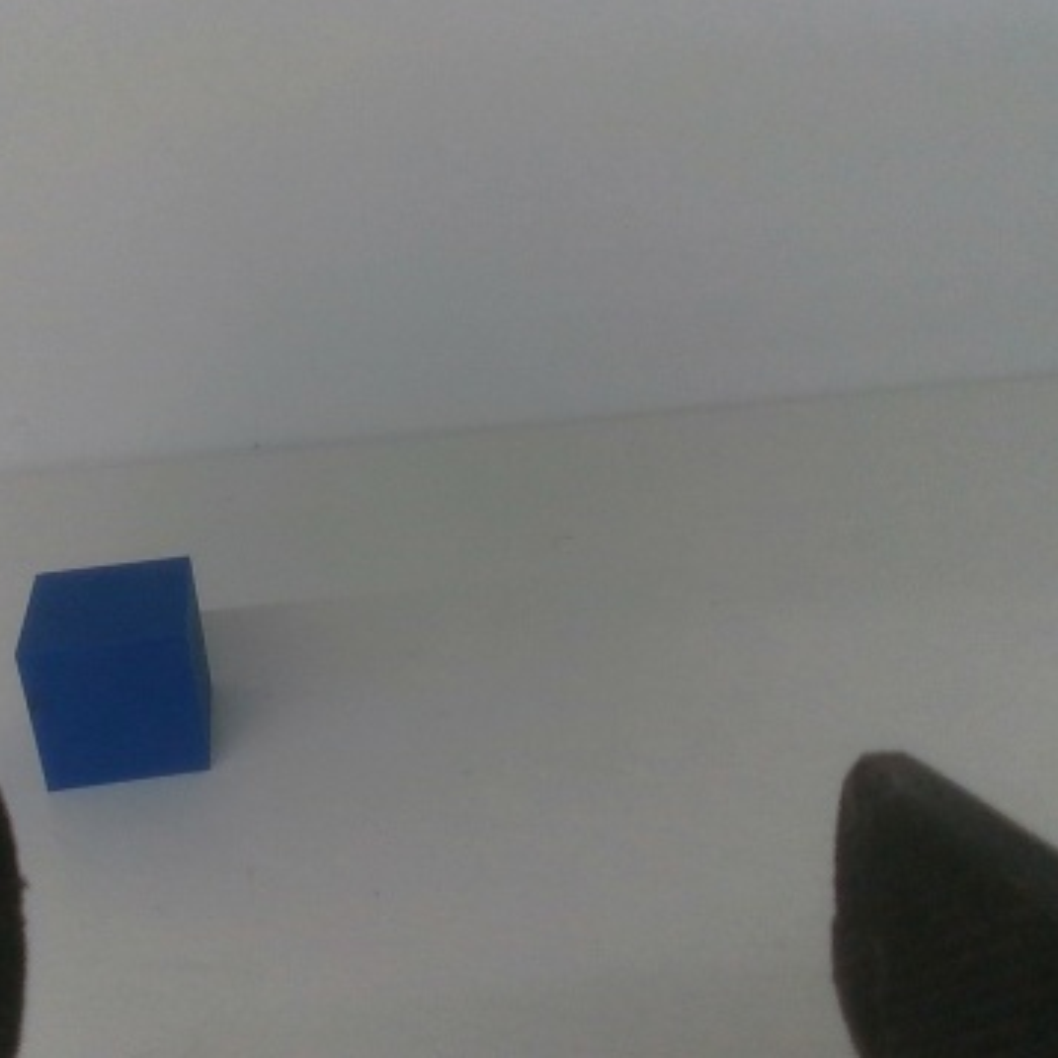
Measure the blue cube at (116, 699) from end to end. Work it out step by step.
Real size ≈ 6.8 cm
Endpoints: (99, 568), (128, 780)
Apparent size = √((128 − 99)² + (780 − 568)²) = 214 px
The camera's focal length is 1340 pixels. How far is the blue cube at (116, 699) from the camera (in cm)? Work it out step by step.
Depth = focal length × real size ÷ apparent size = 1340 × 6.8 ÷ 214 = 42.6 cm
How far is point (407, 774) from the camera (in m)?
0.41
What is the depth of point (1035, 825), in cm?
36.6
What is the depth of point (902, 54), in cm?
57.0
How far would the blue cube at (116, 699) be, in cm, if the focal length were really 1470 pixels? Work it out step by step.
Depth = focal length × real size ÷ apparent size = 1470 × 6.8 ÷ 214 = 46.7 cm
